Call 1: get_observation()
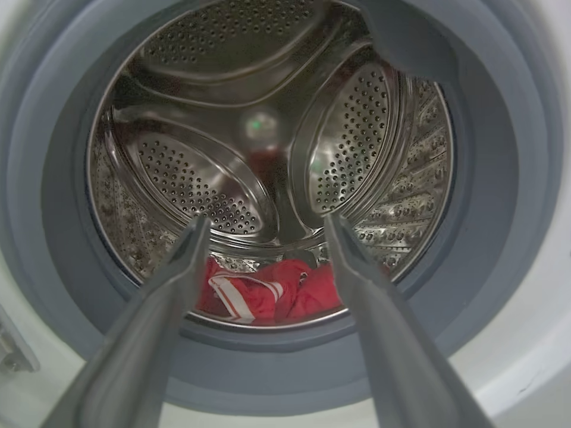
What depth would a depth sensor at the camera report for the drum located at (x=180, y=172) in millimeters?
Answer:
556 mm.
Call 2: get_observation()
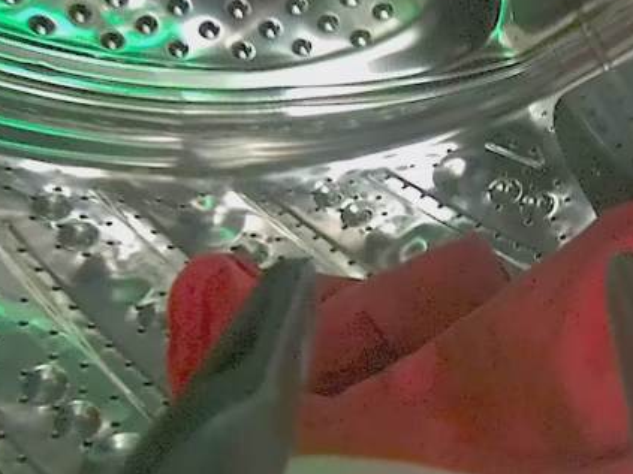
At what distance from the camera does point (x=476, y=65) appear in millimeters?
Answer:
356 mm.
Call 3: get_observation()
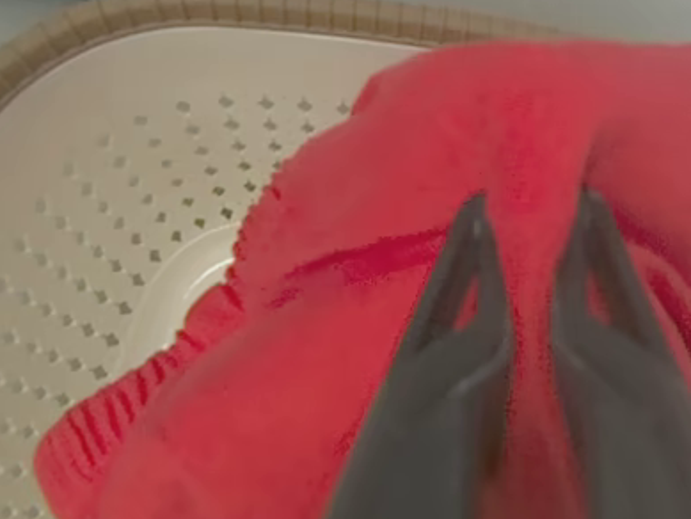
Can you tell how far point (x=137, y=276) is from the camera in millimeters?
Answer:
363 mm.
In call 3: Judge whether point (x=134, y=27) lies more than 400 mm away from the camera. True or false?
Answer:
False.
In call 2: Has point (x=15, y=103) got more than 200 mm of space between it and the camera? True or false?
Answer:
True.
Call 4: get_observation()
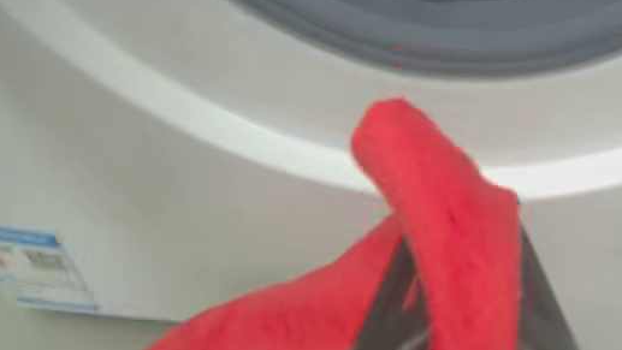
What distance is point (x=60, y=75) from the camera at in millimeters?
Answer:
344 mm.
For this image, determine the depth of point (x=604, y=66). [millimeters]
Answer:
288 mm.
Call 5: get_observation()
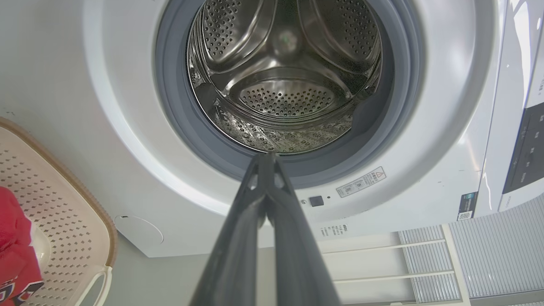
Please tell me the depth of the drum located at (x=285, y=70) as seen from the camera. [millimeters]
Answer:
665 mm.
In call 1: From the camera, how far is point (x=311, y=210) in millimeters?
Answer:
624 mm.
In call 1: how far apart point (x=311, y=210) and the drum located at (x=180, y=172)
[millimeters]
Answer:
277 mm.
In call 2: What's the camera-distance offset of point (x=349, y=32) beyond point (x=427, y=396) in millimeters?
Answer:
199 mm.
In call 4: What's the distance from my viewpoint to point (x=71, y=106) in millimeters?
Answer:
361 mm.
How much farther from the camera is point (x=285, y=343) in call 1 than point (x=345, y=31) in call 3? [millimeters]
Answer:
44 mm.
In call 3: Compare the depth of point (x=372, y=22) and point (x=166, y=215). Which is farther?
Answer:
Point (x=166, y=215).
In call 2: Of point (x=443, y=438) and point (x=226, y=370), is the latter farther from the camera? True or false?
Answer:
False.
